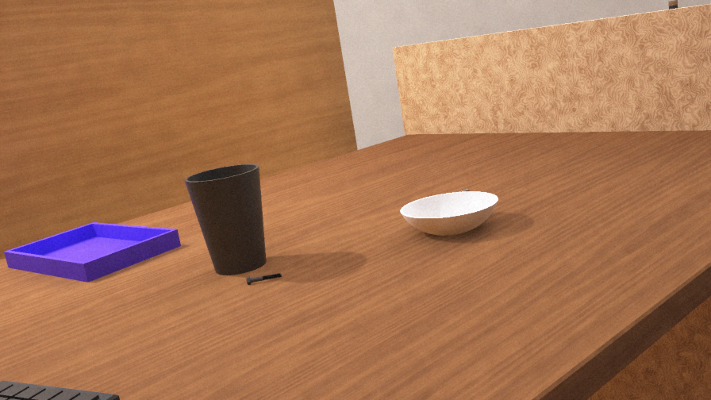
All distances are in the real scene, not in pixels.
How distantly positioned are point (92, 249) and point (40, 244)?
0.272 ft

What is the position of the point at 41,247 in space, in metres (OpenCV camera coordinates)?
(-0.455, 0.069, 1.069)

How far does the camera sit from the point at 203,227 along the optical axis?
0.826 metres

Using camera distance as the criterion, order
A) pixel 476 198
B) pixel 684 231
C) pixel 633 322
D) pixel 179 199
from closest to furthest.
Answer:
pixel 633 322
pixel 684 231
pixel 476 198
pixel 179 199

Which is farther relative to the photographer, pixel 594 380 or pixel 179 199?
pixel 179 199

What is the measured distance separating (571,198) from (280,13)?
0.963m

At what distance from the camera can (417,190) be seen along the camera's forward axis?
43.19 inches

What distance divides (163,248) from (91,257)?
0.109 metres

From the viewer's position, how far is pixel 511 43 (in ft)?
4.631

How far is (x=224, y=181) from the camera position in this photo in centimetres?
79.6

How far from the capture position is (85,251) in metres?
1.049

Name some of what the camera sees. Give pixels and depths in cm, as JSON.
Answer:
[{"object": "cup", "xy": [230, 217], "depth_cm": 80.9}, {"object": "tray", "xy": [91, 248], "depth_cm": 106.2}, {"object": "bolt", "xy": [262, 278], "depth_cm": 78.7}, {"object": "bowl", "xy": [447, 209], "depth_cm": 91.0}]

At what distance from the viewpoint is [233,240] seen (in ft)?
2.684

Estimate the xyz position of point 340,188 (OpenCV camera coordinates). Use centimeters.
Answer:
(-2.5, -1.9, 120.6)

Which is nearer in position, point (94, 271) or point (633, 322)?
point (633, 322)

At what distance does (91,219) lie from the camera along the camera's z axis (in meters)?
1.395

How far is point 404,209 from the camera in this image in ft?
2.883

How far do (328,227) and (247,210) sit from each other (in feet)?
0.581
